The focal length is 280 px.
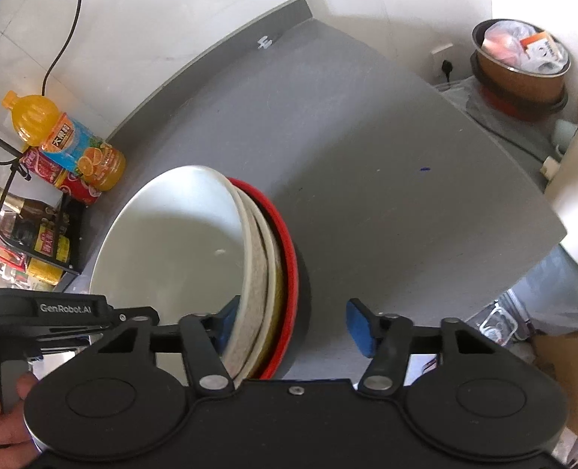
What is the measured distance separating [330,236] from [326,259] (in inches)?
0.76

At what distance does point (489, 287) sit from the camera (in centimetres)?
15.5

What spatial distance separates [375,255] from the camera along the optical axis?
20.1cm

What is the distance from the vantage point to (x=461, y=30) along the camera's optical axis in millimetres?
486

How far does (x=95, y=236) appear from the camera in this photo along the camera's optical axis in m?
0.414

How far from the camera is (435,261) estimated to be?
0.589 feet

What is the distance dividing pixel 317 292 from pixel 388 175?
0.113 m

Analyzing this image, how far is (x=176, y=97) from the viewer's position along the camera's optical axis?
0.434 metres

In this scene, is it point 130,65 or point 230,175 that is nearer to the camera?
point 230,175

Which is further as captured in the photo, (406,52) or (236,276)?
(406,52)

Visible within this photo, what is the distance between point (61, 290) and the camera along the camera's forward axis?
41.0 cm

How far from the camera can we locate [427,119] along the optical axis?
224 millimetres

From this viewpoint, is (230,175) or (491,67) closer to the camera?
(230,175)

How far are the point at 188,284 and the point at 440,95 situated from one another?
29.2 centimetres

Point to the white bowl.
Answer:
[169,243]

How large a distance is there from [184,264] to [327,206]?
0.126m

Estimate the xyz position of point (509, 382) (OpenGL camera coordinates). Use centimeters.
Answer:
(5.3, -3.6, -4.4)

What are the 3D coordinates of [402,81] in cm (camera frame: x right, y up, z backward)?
(12.3, 16.7, -25.2)
